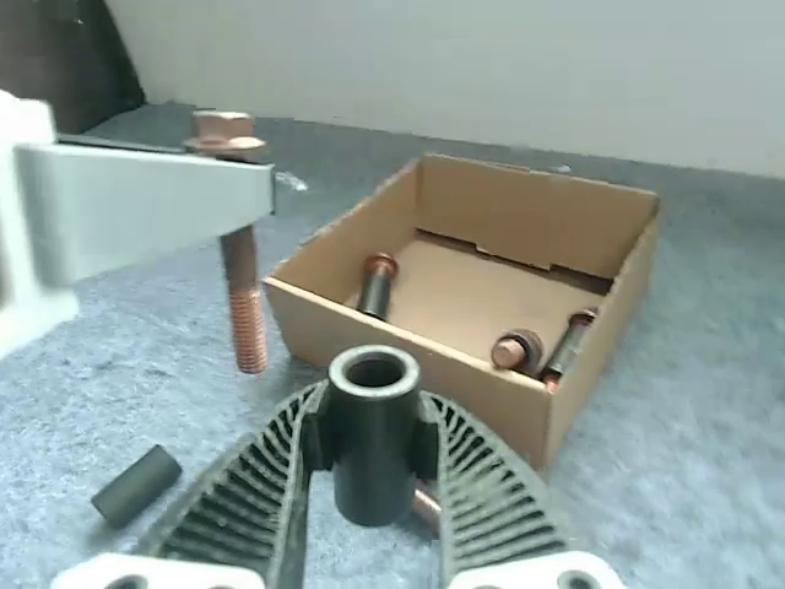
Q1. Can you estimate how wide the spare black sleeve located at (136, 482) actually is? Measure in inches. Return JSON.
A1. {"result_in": 0.7}

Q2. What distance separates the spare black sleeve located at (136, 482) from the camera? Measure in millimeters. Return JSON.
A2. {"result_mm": 236}

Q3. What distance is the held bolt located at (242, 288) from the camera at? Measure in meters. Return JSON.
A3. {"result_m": 0.160}

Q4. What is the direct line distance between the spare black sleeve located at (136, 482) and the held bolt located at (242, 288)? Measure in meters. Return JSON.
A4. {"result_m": 0.130}

